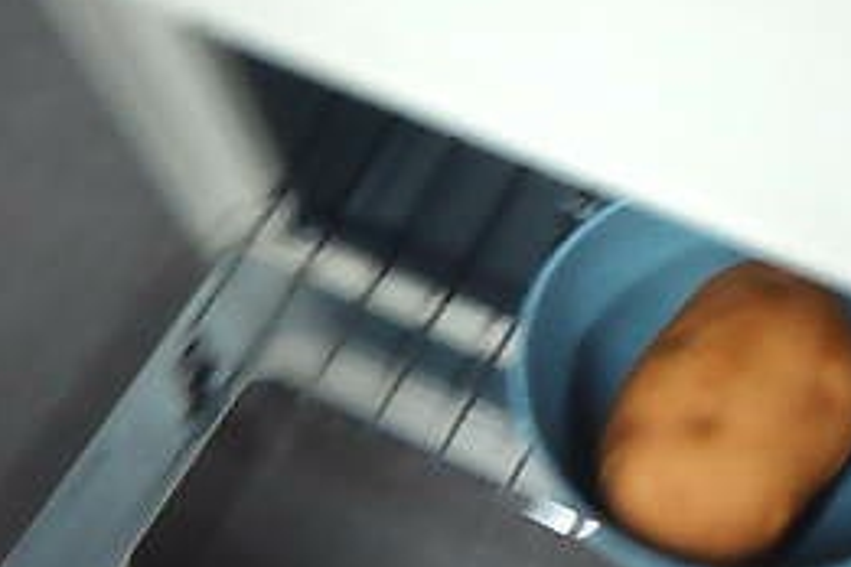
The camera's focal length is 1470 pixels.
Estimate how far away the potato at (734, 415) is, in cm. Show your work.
True size ~ 5.7 cm
Opposite edges: (647, 350), (827, 484)
Size in pixels = sqrt((827 - 647)**2 + (484 - 350)**2) = 224 px
Distance = focal length * true size / size in pixels = 1470 * 5.7 / 224 = 37.4 cm
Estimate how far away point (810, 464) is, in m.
0.367
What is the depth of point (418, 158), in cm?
42.2
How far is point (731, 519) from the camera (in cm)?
36.1
